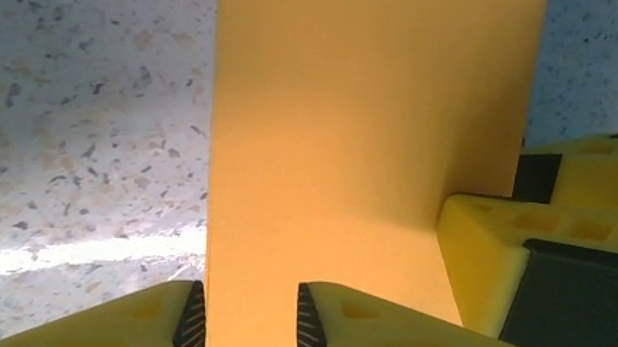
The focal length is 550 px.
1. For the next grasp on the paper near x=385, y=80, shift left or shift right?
right
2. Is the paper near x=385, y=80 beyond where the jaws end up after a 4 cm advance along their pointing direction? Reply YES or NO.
YES
